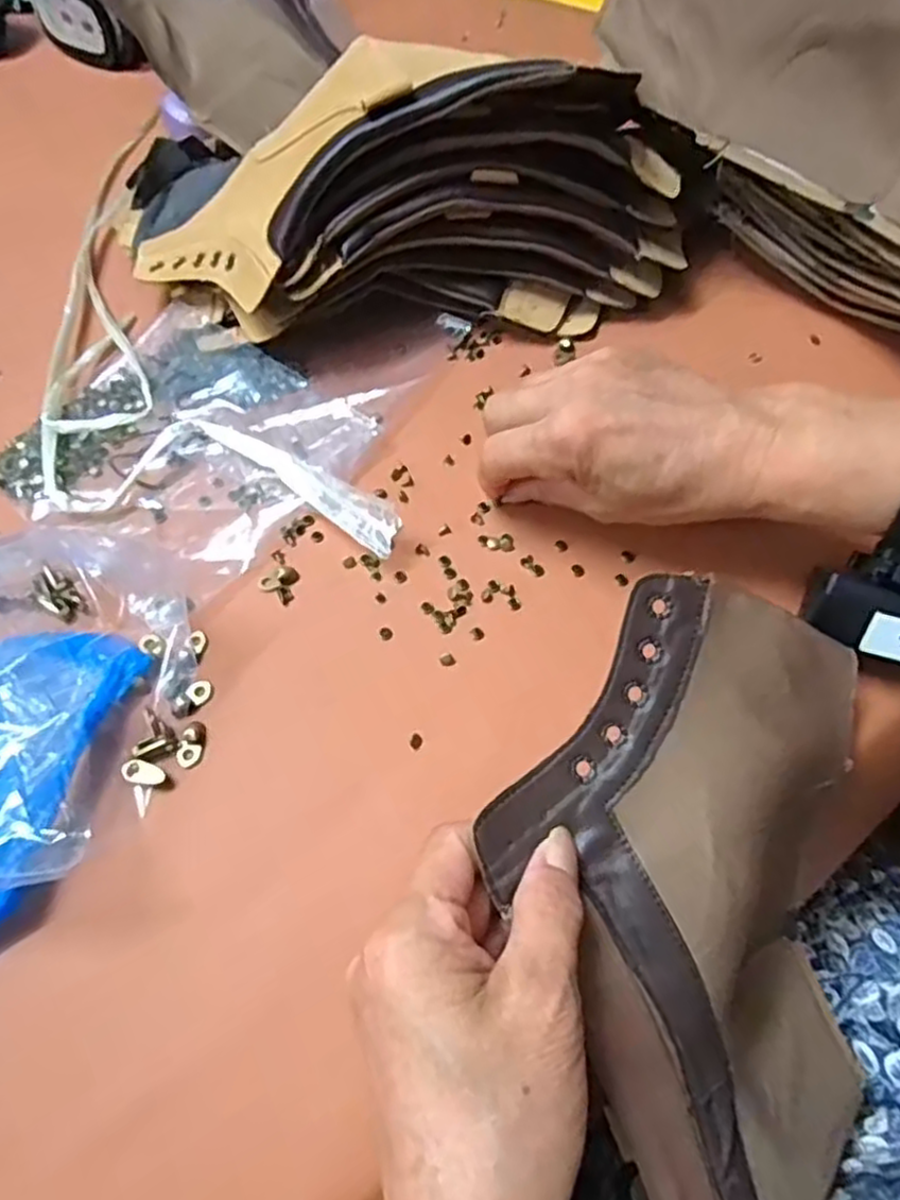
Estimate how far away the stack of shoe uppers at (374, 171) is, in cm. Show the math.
Edges: (147, 205), (680, 192)
Physical span ≈ 27.3 cm
Span in pixels = √((680 - 147)² + (205 - 192)²) = 533 px
Focal length ≈ 750 px
Distance = focal length × physical span / span in pixels = 750 × 27.3 / 533 = 38.4 cm
